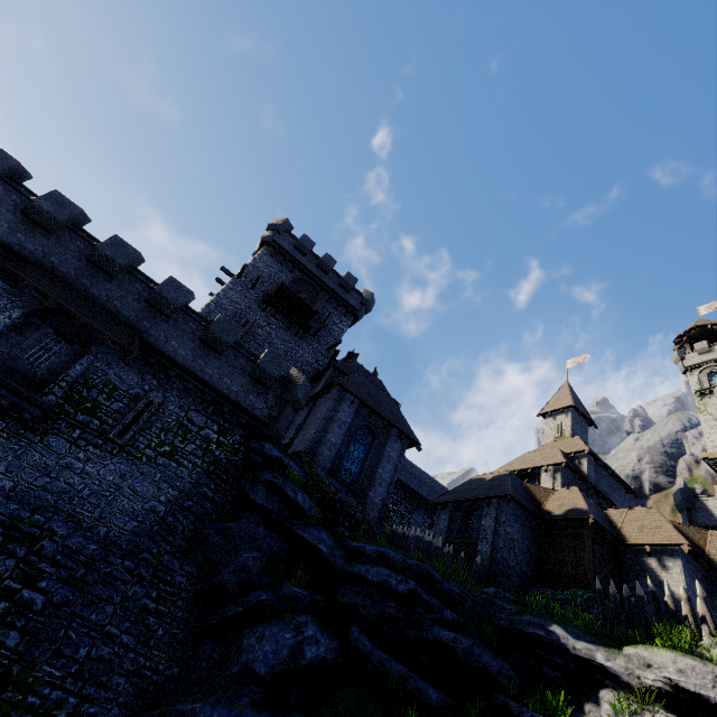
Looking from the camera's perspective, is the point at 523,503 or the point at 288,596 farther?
the point at 523,503

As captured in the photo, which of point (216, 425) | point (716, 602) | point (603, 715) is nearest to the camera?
point (603, 715)

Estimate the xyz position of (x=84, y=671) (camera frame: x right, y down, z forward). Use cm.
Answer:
(-877, 1003, 1148)

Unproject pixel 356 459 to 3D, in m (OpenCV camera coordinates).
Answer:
(-0.10, 5.97, 21.12)

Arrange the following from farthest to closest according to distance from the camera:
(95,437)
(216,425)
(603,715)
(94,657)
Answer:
(216,425), (95,437), (94,657), (603,715)

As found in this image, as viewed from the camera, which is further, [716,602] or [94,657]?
[716,602]

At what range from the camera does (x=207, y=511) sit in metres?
15.6

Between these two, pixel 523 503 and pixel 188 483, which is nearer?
pixel 188 483

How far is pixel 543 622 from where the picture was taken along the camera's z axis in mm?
12961

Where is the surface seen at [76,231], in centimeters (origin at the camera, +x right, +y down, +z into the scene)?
(-1315, -594, 1673)

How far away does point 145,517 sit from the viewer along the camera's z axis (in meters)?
14.5

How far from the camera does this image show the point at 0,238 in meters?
15.0

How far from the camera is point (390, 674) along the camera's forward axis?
12.3 metres

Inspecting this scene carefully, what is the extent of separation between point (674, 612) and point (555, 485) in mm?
13994

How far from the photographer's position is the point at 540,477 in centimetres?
2845

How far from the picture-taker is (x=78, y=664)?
11.5 metres

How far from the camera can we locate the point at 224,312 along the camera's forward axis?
2600 cm

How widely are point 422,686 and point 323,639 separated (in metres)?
3.63

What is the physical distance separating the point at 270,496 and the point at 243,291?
16.8m

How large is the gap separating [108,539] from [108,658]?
146 inches

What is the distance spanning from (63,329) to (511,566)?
83.3 ft

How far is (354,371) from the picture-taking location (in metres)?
27.5

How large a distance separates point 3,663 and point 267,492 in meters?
8.96
